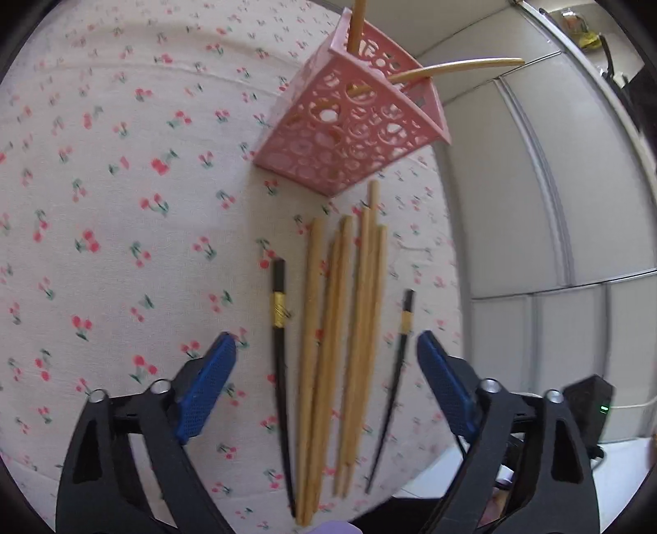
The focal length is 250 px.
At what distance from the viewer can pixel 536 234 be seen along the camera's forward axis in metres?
0.520

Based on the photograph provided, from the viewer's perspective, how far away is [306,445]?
15.3 cm

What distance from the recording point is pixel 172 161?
129mm

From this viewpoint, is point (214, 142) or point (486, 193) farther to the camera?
point (486, 193)

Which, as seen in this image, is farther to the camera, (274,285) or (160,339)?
(274,285)

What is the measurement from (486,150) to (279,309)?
2.776 feet

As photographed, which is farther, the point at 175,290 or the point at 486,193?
the point at 486,193

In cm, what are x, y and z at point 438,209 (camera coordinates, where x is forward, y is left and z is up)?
(30.2, -14.3, 7.7)

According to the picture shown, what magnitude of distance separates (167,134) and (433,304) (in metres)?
0.293

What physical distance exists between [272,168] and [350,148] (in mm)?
61

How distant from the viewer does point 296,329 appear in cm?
16.6

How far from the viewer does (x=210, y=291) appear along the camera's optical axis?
0.450ft

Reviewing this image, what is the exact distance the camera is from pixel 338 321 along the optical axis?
0.183 metres

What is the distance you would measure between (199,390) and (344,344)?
0.421 ft

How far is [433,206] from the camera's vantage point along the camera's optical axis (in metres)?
0.294

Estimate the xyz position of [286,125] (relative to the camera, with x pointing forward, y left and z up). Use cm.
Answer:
(12.7, 2.4, 8.1)

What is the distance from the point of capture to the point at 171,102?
12.8cm

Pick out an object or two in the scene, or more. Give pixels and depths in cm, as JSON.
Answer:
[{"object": "pink perforated holder", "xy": [349, 127], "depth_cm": 12.3}, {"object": "cherry-print tablecloth", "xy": [122, 205], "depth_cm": 10.9}]
